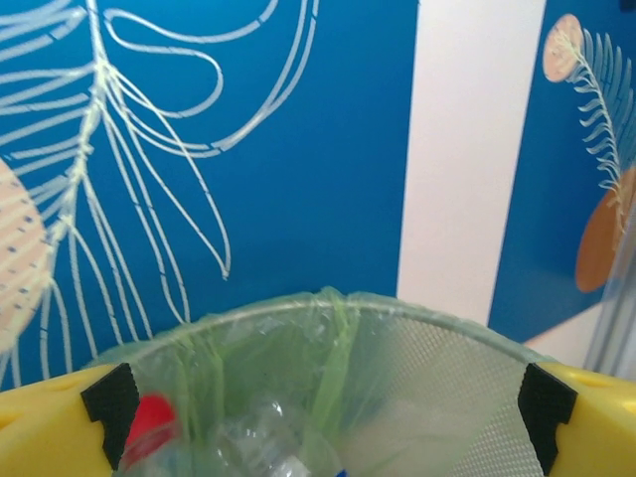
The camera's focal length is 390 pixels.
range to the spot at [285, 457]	0.272 m
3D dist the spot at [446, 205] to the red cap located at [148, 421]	0.249 m
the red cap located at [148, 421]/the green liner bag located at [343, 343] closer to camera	The red cap
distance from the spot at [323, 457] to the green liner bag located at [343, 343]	0.094 m
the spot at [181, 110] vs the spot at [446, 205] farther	The spot at [446, 205]
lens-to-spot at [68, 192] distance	0.178 m
